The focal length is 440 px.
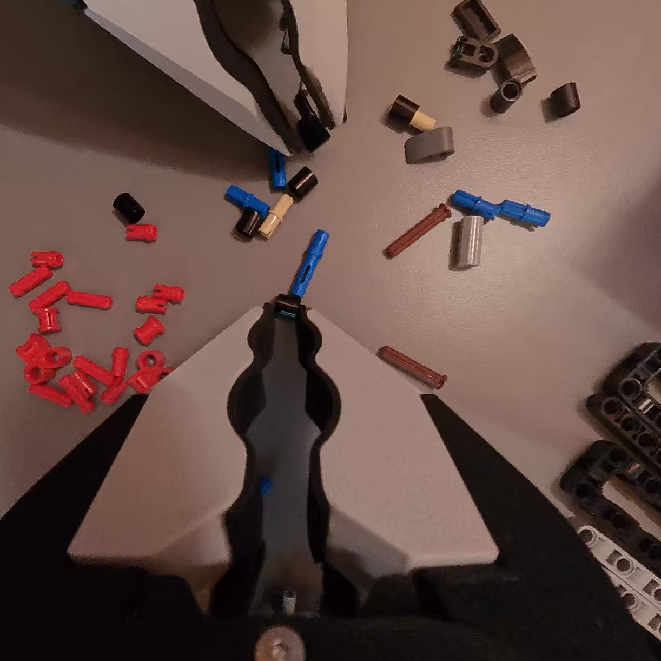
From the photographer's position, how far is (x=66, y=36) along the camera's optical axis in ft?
0.492

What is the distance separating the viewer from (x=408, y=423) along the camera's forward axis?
8.8 cm

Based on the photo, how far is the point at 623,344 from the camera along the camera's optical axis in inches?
6.44

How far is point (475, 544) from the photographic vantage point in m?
0.066

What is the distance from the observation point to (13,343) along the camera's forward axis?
0.147m

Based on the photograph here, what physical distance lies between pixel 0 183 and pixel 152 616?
163mm

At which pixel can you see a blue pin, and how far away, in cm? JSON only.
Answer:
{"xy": [308, 263], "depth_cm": 15.1}

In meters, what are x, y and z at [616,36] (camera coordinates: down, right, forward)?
(-0.097, 0.094, 0.164)

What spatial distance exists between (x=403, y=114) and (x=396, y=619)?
0.482 ft

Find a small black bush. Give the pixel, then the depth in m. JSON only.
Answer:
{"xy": [285, 306], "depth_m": 0.148}

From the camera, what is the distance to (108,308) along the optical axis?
0.488ft

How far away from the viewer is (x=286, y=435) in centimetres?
15.5

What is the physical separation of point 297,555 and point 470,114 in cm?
16.7

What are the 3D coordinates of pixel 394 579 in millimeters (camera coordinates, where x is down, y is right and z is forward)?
(35, 8, 59)

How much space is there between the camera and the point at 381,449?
0.081 m
